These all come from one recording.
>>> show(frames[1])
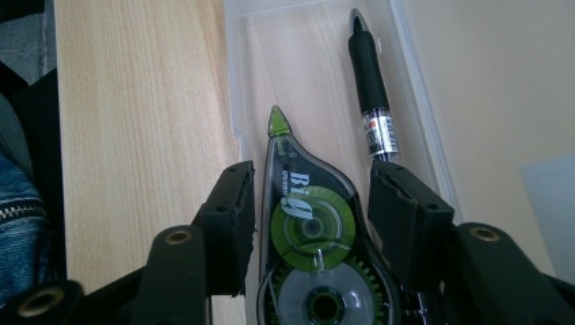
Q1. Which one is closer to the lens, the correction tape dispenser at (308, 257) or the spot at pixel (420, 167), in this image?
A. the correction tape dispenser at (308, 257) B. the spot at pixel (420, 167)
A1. A

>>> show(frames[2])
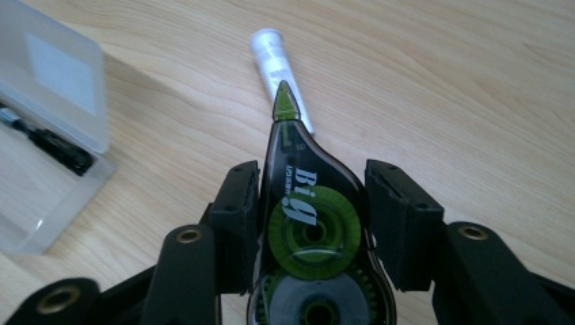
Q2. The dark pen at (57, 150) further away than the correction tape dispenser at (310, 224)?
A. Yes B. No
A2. A

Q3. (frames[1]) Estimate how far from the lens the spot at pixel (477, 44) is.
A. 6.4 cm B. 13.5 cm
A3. B

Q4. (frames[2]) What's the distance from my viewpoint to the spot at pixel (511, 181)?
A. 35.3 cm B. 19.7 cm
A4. B

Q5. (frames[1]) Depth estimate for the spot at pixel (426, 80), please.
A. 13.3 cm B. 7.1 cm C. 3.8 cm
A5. A

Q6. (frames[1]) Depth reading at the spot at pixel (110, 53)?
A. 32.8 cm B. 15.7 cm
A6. B

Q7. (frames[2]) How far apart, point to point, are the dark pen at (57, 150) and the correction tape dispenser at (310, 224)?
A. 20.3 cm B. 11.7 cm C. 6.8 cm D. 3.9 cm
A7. A

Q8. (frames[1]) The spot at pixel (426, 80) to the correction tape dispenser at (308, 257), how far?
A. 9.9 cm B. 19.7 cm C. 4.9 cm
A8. A

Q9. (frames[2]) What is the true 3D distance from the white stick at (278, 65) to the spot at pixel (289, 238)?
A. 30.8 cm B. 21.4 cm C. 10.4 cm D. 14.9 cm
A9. D

